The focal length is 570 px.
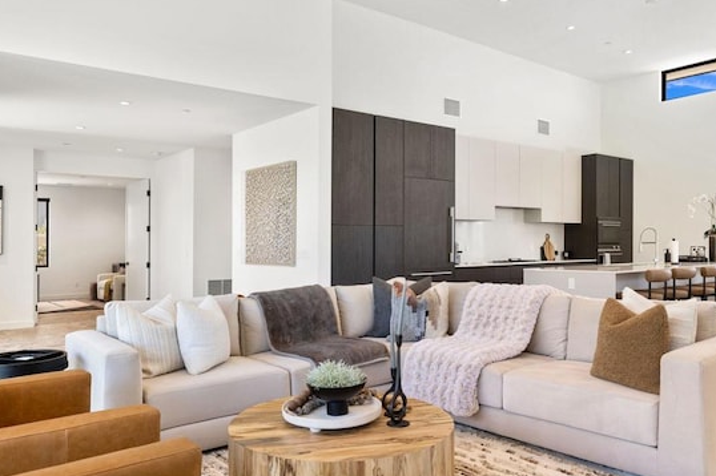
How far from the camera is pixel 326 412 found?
7.77ft

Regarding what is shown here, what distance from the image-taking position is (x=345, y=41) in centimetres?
661

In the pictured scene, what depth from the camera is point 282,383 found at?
335 centimetres

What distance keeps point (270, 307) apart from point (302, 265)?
2.17 m

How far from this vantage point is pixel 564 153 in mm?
9023

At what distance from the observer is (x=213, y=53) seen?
16.4 feet

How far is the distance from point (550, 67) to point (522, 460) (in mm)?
7636

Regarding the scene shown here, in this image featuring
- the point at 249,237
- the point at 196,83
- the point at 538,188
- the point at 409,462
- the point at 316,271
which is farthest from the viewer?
the point at 538,188

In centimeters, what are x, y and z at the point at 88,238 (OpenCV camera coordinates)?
(-601, 2, 1256)

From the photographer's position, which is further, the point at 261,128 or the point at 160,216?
the point at 160,216

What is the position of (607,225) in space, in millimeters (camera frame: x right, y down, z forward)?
(4037, -201, 9203)

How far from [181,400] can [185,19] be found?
10.9ft

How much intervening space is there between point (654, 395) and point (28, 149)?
8.25 metres

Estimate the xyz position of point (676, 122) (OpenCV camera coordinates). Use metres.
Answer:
(5.13, -1.85, 9.22)

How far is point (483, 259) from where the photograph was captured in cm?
818

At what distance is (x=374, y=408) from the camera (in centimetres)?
242

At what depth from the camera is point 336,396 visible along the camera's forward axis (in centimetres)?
228

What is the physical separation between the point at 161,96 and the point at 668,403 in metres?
4.70

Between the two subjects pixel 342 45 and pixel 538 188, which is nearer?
pixel 342 45

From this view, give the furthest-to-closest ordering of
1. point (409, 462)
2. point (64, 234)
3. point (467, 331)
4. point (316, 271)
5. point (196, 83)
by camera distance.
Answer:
point (64, 234), point (316, 271), point (196, 83), point (467, 331), point (409, 462)

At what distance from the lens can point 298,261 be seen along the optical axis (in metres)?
6.10

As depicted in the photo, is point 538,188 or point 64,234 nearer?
point 538,188

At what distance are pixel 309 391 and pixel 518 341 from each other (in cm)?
173
